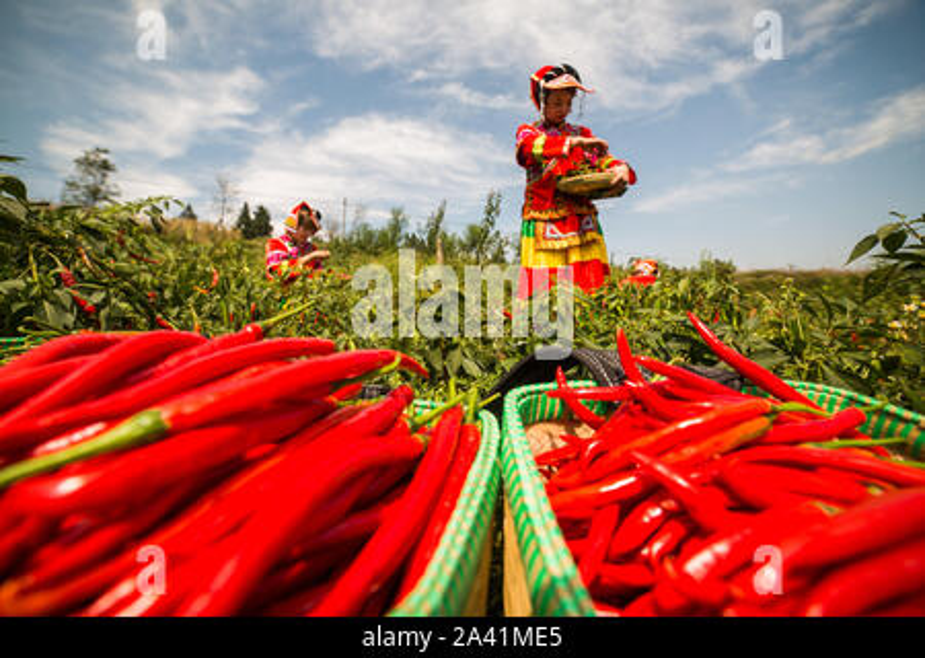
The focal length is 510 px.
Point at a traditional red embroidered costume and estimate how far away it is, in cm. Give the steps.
Pixel: (553, 208)
Edges: (551, 66), (576, 284)
Span in pixels = √((576 - 551)² + (284 - 66)²) = 219 px
Actual span ≈ 117.4 cm
Depth = focal length × actual span / span in pixels = 510 × 117.4 / 219 = 273.4 cm
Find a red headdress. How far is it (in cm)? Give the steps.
Pixel: (553, 81)
Edges: (531, 87), (580, 77)
Span in pixels = √((580 - 531)² + (87 - 77)²) = 50 px
Actual span ≈ 25.3 cm
Depth = focal length × actual span / span in pixels = 510 × 25.3 / 50 = 258.1 cm
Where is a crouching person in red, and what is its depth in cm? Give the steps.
Pixel: (297, 245)
Edges: (282, 280), (311, 208)
Span in pixels = √((311 - 282)² + (280 - 208)²) = 78 px
Actual span ≈ 56.8 cm
Depth = focal length × actual span / span in pixels = 510 × 56.8 / 78 = 371.4 cm
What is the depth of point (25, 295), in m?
1.198
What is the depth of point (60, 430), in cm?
65.3
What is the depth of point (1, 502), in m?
0.585
